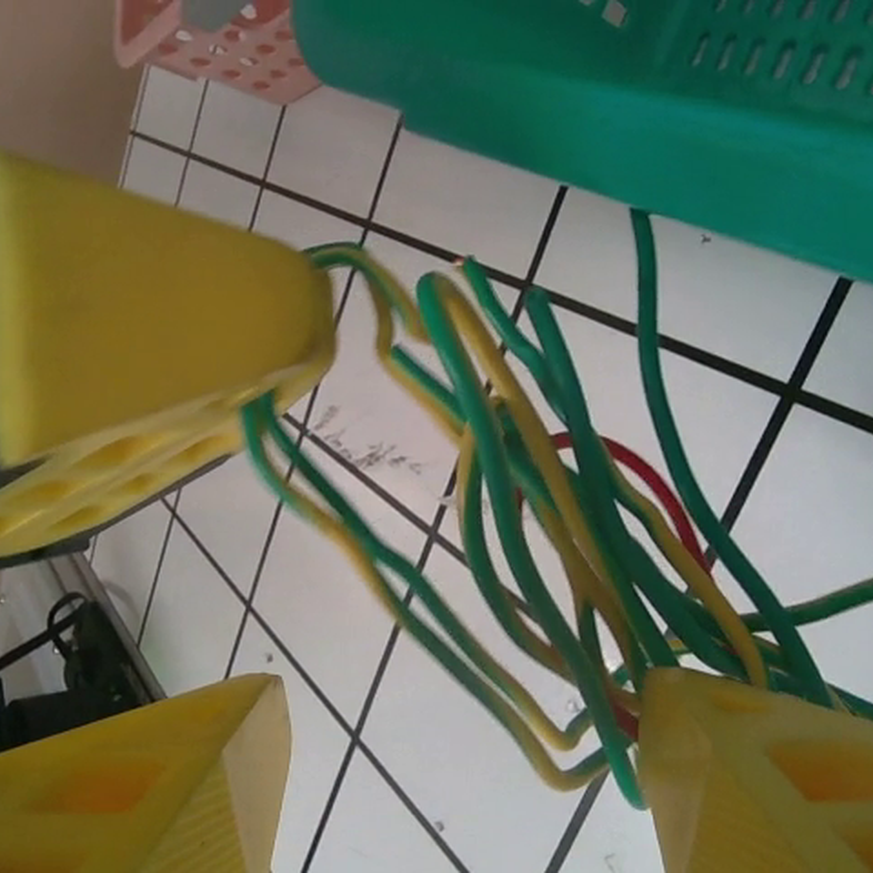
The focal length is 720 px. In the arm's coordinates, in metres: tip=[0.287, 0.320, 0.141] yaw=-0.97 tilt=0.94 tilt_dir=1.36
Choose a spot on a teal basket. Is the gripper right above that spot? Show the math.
Teal basket: pixel (842, 135)
Going straight down, the gripper lands at: (805, 627)
Error right in the picture: about 0.047 m
Error up in the picture: about 0.070 m
Picture right, in the arm's axes = (cos(yaw), sin(yaw)) = (cos(-0.97), sin(-0.97)) = (0.565, -0.825)
Picture up, in the arm's axes = (-sin(yaw), cos(yaw)) = (0.825, 0.565)
Move = error right * picture right + error up * picture up = 0.047 * (0.565, -0.825) + 0.070 * (0.825, 0.565) = (0.084, 0.001) m
New position = tip + move = (0.287, 0.320) + (0.084, 0.001) = (0.371, 0.321) m
Distance to move = sqrt(0.084^2 + 0.001^2) = 0.084 m
Lined up (within 0.02 m)? 0.084 >= 0.02, so no
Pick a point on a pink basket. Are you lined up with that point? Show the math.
Pink basket: pixel (250, 55)
Going straight down, the gripper lands at: (805, 627)
Error right in the picture: about -0.188 m
Error up in the picture: about 0.240 m
Picture right, in the arm's axes = (cos(yaw), sin(yaw)) = (cos(-0.97), sin(-0.97)) = (0.565, -0.825)
Picture up, in the arm's axes = (-sin(yaw), cos(yaw)) = (0.825, 0.565)
Move = error right * picture right + error up * picture up = -0.188 * (0.565, -0.825) + 0.240 * (0.825, 0.565) = (0.092, 0.291) m
New position = tip + move = (0.287, 0.320) + (0.092, 0.291) = (0.379, 0.611) m
Distance to move = sqrt(0.092^2 + 0.291^2) = 0.305 m
Lined up (within 0.02 m)? 0.305 >= 0.02, so no
